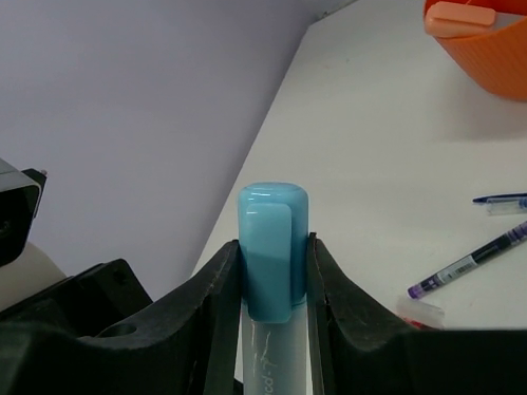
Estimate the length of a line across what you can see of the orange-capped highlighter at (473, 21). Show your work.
Actual span: about 2.0 cm
Opposite edges: (473, 5), (473, 35)
Span in pixels = 35 - 5 = 30 px
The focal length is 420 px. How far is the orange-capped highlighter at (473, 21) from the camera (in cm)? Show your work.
Depth = focal length * actual span / span in pixels = 420 * 2.0 / 30 = 28.0 cm
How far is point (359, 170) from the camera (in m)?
0.462
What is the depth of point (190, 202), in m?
0.699
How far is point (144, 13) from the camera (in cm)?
64.9
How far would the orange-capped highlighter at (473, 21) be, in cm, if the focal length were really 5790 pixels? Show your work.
Depth = focal length * actual span / span in pixels = 5790 * 2.0 / 30 = 386.0 cm
